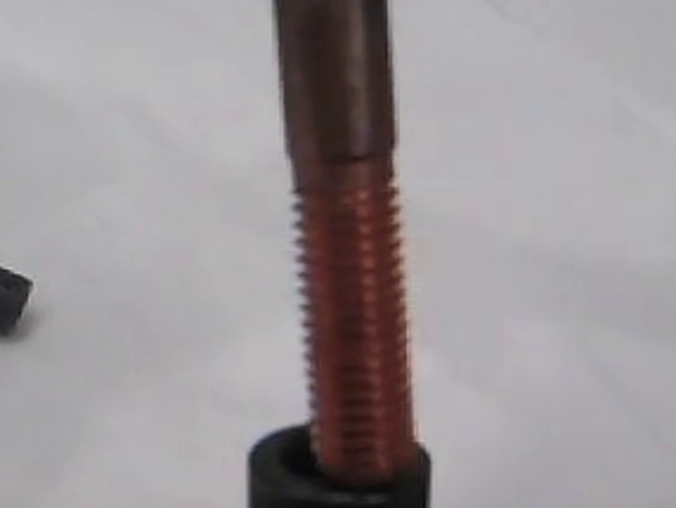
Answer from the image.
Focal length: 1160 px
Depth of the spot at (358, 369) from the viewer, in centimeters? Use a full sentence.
The camera sees the spot at (358, 369) at a depth of 10.0 centimeters.
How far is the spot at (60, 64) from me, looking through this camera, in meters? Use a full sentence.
Seen from the camera, the spot at (60, 64) lies at a depth of 0.450 meters.
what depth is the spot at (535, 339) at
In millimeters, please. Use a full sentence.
The range from the camera to the spot at (535, 339) is 441 millimeters.
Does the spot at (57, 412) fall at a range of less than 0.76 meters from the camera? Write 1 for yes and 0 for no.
1
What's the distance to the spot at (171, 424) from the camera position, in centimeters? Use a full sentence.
Along the camera's viewing axis, the spot at (171, 424) is 32.8 centimeters out.
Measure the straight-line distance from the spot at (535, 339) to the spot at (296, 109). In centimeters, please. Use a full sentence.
The vector from the spot at (535, 339) to the spot at (296, 109) has a length of 35.8 centimeters.
